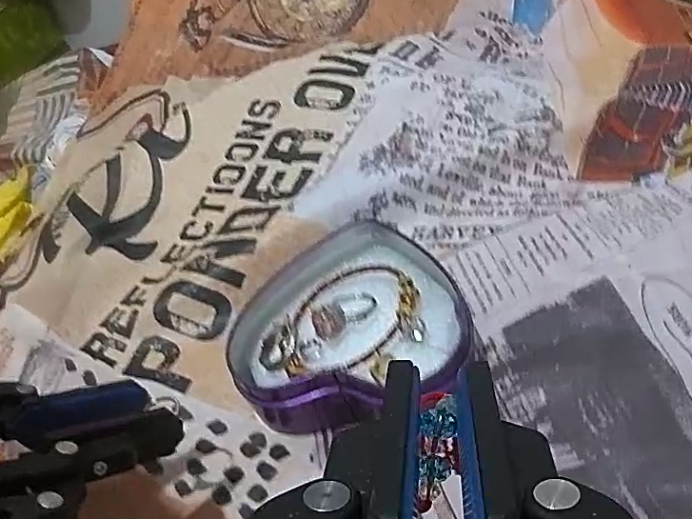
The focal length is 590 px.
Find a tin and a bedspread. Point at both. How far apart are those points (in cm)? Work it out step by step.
Tin: pixel (304, 402), depth ≈ 21.7 cm
Bedspread: pixel (636, 273), depth ≈ 25.6 cm
Gap in the image plane ≈ 15.0 cm
Depth gap = 25.6 - 21.7 = 3.9 cm
Distance = sqrt(gap in the image plane^2 + depth gap^2) = sqrt(15.0^2 + 3.9^2) = 15.5 cm
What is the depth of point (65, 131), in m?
0.659
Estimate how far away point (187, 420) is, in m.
0.239
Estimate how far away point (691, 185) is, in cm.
31.0
